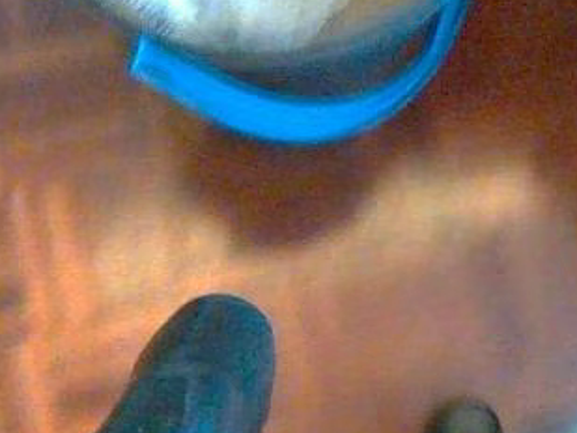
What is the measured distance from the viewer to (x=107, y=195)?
668 mm

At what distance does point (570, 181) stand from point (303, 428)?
1.046 feet

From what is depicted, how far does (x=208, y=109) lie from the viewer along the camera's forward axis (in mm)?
432

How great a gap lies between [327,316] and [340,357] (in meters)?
0.04

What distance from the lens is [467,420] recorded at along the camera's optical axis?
2.018 ft

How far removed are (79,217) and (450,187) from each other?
0.32m

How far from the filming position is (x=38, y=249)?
662 millimetres

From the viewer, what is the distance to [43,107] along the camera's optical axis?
26.94 inches

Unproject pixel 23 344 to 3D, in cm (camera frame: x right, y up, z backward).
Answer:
(-21.8, -10.7, -64.8)

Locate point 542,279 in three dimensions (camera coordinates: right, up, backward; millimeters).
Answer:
(222, -54, -645)

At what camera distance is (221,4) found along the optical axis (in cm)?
51.9

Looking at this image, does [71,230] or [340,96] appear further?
[71,230]

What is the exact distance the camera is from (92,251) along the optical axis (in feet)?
2.16

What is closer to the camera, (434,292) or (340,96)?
(340,96)

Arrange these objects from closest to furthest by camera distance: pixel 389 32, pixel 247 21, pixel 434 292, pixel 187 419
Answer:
pixel 187 419 < pixel 389 32 < pixel 247 21 < pixel 434 292

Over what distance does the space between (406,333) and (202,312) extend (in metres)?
0.56

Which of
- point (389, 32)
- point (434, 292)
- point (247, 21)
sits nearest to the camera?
point (389, 32)

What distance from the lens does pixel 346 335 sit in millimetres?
644

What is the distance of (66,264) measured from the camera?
659mm

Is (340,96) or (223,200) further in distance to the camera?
(223,200)

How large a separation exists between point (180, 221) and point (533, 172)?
0.31 m

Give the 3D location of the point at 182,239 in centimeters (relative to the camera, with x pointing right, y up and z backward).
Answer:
(-8.9, -2.1, -65.8)

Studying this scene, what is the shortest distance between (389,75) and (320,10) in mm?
70
